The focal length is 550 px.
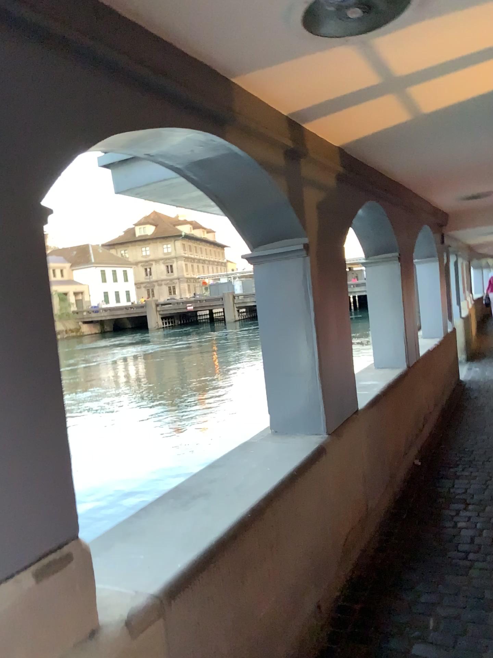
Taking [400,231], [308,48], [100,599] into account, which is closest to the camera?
[100,599]

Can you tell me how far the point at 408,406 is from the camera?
4.30m

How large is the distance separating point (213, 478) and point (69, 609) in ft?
3.25

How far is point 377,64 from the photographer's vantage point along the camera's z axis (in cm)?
198

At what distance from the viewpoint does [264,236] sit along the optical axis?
8.74 feet

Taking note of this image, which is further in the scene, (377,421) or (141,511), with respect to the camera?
(377,421)

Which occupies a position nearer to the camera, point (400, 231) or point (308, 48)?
point (308, 48)

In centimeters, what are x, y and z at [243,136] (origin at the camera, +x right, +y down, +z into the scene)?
(-1, -72, 212)

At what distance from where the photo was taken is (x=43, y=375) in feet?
3.87

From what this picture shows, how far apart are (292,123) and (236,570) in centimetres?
181

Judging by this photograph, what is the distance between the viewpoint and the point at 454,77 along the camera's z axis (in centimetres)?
219

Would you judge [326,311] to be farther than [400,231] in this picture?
No

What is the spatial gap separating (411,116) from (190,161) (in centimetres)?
112

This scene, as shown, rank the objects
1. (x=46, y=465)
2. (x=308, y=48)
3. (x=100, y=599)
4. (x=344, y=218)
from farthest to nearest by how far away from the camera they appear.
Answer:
(x=344, y=218)
(x=308, y=48)
(x=100, y=599)
(x=46, y=465)

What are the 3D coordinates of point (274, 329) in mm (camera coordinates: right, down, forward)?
(147, 36, 2738)

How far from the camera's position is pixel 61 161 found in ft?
4.14

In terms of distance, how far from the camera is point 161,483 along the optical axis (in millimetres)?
2131

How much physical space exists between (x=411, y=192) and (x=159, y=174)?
224 centimetres

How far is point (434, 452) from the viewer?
445 centimetres

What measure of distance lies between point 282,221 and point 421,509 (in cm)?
201

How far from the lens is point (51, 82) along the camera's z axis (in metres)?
1.26

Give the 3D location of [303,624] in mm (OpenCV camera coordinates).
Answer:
(227, 1190, 2152)

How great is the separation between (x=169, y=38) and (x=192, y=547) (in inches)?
58.5
